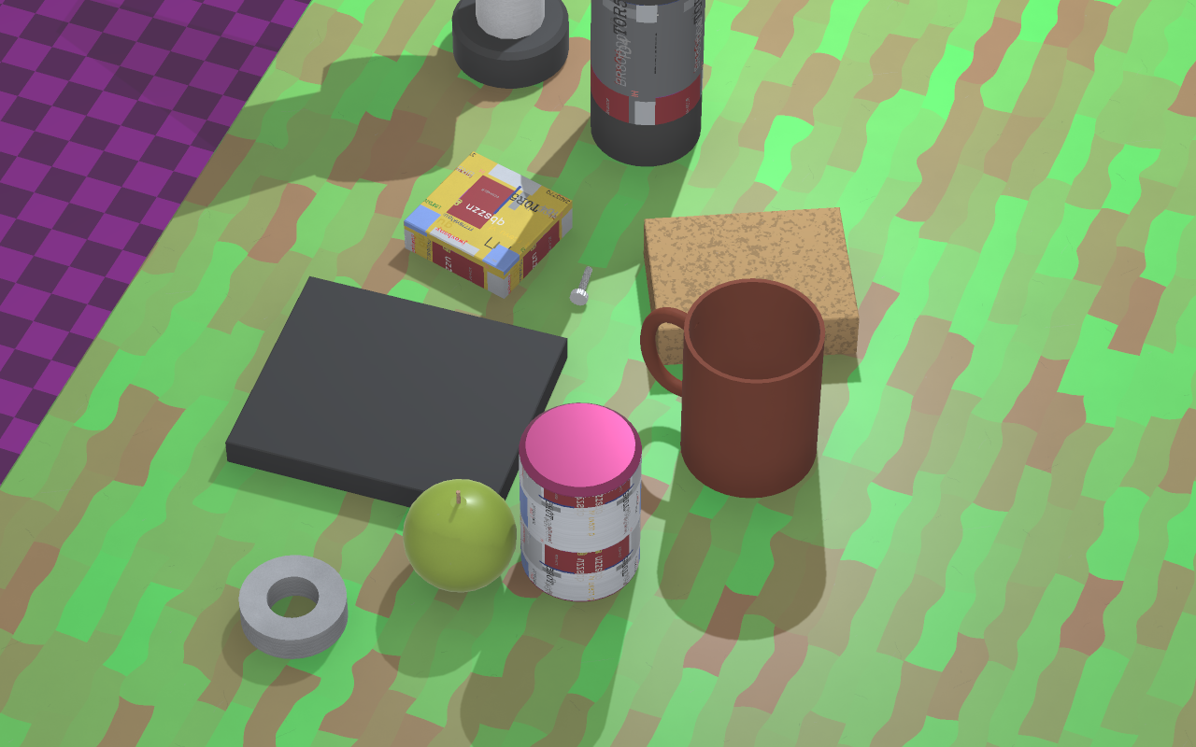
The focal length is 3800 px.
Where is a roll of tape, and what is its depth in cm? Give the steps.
Pixel: (300, 629)
Opposite edges: (240, 611), (346, 602)
Size in pixels = √((346 - 240)² + (611 - 602)²) = 106 px
Actual size ≈ 6.5 cm
Distance = focal length × actual size / size in pixels = 3800 × 6.5 / 106 = 233.0 cm
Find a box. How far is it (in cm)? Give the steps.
Pixel: (488, 224)
Opposite edges: (430, 194), (545, 253)
Size in pixels = √((545 - 430)² + (253 - 194)²) = 129 px
Actual size ≈ 8.7 cm
Distance = focal length × actual size / size in pixels = 3800 × 8.7 / 129 = 256.3 cm
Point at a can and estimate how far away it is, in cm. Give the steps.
Pixel: (580, 501)
Opposite edges: (580, 402), (580, 600)
Size in pixels = 600 - 402 = 198 px
Actual size ≈ 12.6 cm
Distance = focal length × actual size / size in pixels = 3800 × 12.6 / 198 = 241.8 cm
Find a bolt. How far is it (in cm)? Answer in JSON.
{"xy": [580, 292], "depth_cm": 249.4}
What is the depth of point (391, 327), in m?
2.462
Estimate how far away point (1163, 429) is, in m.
2.433
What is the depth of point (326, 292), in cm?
248.2
